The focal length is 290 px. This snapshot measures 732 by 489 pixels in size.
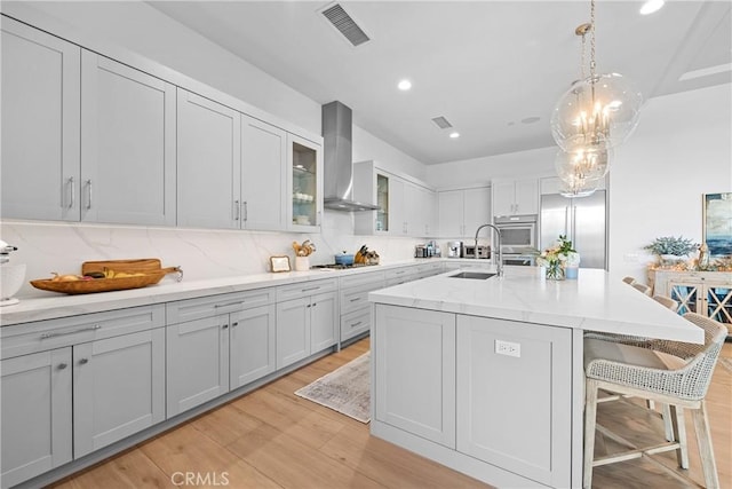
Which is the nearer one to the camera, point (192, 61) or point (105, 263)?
point (105, 263)

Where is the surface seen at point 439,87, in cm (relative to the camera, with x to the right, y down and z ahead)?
(83, -177, 329)

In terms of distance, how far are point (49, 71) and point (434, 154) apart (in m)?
5.30

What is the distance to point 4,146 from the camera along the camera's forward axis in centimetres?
143

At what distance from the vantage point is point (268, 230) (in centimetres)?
279

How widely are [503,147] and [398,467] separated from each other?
5367 millimetres

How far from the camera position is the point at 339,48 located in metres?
2.64

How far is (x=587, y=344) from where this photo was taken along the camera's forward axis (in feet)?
5.37

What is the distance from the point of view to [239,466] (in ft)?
5.25

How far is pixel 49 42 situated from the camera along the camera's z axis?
5.05 feet

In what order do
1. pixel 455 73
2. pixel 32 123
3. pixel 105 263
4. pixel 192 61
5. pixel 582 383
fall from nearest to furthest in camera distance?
pixel 582 383, pixel 32 123, pixel 105 263, pixel 192 61, pixel 455 73

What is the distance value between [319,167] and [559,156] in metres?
2.44

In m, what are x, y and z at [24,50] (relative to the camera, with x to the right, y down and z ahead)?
(-1.72, -0.97, 1.47)

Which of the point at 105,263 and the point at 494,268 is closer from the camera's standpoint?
the point at 105,263

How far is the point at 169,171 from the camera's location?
205cm

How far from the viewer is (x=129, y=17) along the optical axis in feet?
6.83

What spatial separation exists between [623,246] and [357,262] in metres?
3.92

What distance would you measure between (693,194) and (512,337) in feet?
14.9

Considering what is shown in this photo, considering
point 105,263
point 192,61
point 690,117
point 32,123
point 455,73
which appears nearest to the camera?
point 32,123

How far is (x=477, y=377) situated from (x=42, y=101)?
8.78 ft

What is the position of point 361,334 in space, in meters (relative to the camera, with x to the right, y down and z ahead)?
(-0.05, 1.17, 3.77)

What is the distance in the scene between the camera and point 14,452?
51.3 inches

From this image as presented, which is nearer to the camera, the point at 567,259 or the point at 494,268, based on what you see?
the point at 567,259
